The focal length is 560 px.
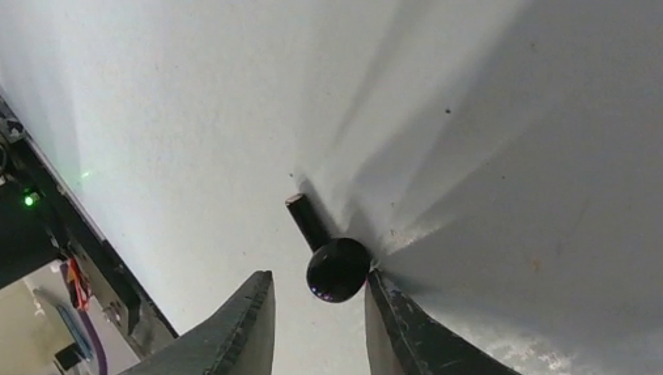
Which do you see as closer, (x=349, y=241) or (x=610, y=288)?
(x=610, y=288)

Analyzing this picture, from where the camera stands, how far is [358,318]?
0.536 ft

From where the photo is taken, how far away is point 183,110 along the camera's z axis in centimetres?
18.4

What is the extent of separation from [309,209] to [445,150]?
2.10 inches

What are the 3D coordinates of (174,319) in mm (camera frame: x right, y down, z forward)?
(-89, 75, 316)

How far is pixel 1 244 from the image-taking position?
349mm

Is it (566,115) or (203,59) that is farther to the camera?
(203,59)

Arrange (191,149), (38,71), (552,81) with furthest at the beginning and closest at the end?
(38,71) > (191,149) > (552,81)

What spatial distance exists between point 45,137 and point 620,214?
0.332m

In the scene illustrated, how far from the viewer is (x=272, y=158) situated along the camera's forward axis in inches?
6.20

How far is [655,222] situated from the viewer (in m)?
0.085

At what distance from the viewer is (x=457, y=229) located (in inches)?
4.61

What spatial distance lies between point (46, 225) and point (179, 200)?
0.624 feet

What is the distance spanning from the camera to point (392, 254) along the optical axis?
0.451ft

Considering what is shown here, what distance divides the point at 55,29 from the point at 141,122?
0.064m

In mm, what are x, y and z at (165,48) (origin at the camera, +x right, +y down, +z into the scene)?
(-51, -42, 173)

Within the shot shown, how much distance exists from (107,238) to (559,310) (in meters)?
0.294

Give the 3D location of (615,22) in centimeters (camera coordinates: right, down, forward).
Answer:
(3.8, -2.2, 7.7)

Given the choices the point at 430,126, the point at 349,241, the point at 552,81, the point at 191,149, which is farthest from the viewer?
the point at 191,149

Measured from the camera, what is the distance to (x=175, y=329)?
32.3 centimetres

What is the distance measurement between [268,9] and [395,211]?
5.4 centimetres

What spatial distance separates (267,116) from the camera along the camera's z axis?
0.150 meters
